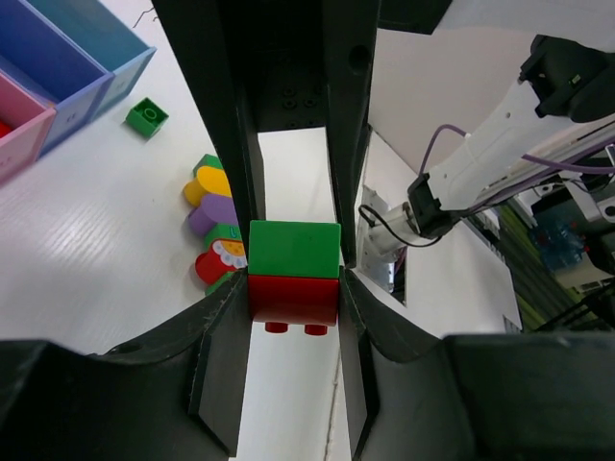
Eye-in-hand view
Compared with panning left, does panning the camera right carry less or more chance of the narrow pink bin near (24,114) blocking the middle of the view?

less

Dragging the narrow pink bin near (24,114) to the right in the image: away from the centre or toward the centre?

toward the centre

